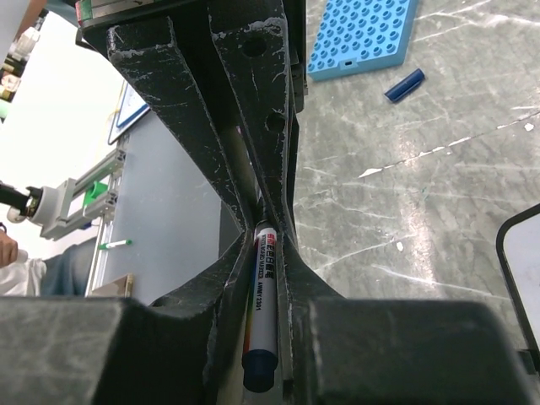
Could you estimate how far the surface at (503, 388) is from the camera? 29 millimeters
Which of the surface at (499, 84) and the surface at (254, 110) is at the front, depth-wise? the surface at (254, 110)
Compute the depth of the surface at (264, 71) in camera coordinates. 107 millimeters
Can you see whether the surface at (272, 337) or the surface at (396, 48) is farther from the camera? the surface at (396, 48)
How far into the scene is the surface at (126, 325), counting from the camera? 35 millimeters
Quick check: how far is the surface at (254, 110) from the surface at (499, 84)? 279 millimeters
